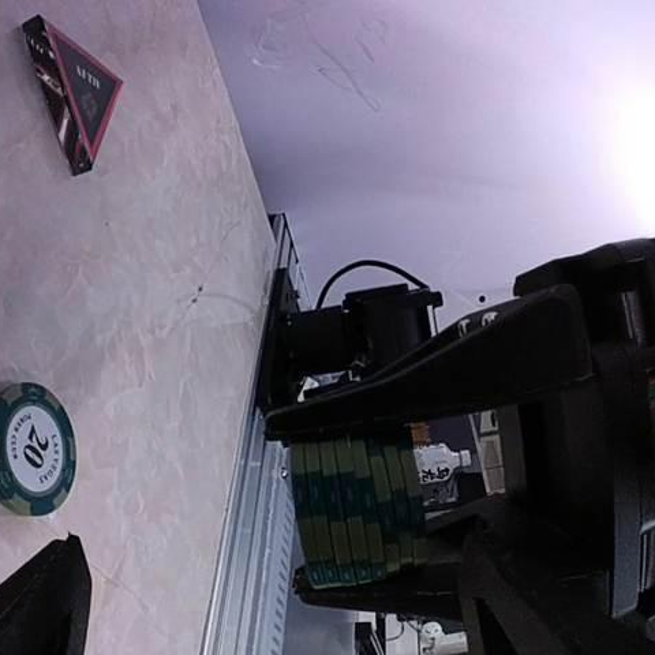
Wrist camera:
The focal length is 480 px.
<question>The green chip at x=26, y=437 is the target. How far do I shift sideways and vertically to align? Roughly is fine.</question>
<answer>It needs 71 millimeters to the left and 3 millimeters up.</answer>
<question>Suppose you drive the end effector forward by 20 millimeters. Would you still come up short of the green chip at x=26, y=437? Return a boolean.</question>
<answer>true</answer>
